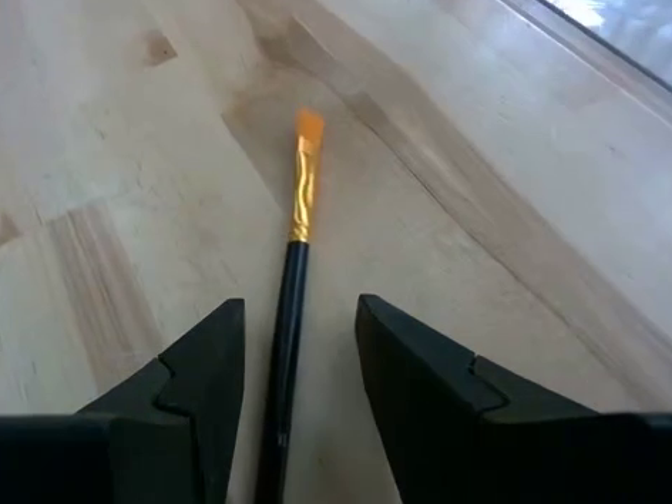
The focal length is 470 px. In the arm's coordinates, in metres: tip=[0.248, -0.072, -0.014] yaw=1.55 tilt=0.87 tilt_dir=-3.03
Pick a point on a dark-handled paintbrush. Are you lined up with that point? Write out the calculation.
Dark-handled paintbrush: at (292, 294)
Going straight down, the gripper lands at: (313, 333)
Gap right in the image ~ -0.005 m
Gap up in the image ~ 0.009 m
Image right, in the arm's axes = (cos(yaw), sin(yaw)) = (cos(1.55), sin(1.55)) = (0.021, 1.000)
Image up, in the arm's axes = (-sin(yaw), cos(yaw)) = (-1.000, 0.021)
Move = gap right * image right + gap up * image up = -0.005 * (0.021, 1.000) + 0.009 * (-1.000, 0.021) = (-0.009, -0.005) m
Goal = tip + move = (0.248, -0.072) + (-0.009, -0.005) = (0.239, -0.077) m
Distance to move = sqrt((-0.009)**2 + (-0.005)**2) = 0.010 m
Lined up (within 0.02 m)? 0.010 < 0.02, so yes
